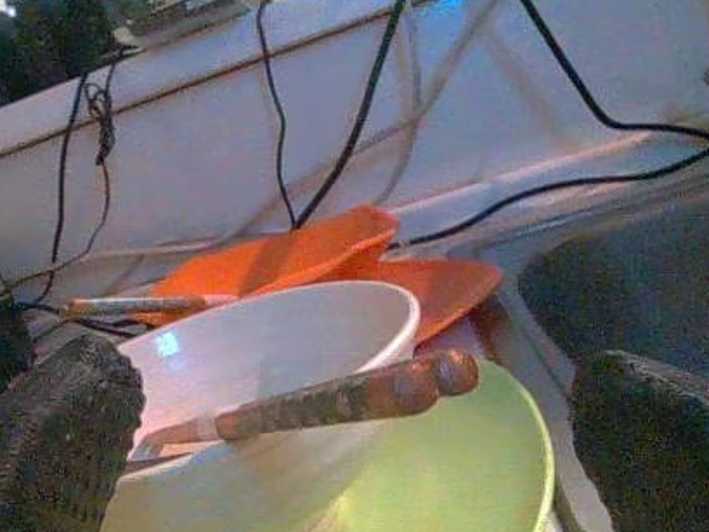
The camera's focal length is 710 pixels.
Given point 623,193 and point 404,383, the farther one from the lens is point 623,193.
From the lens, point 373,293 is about two hundred sixty-three millimetres away.
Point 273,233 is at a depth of six hundred twenty-nine millimetres.
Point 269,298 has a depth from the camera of three hundred five millimetres.
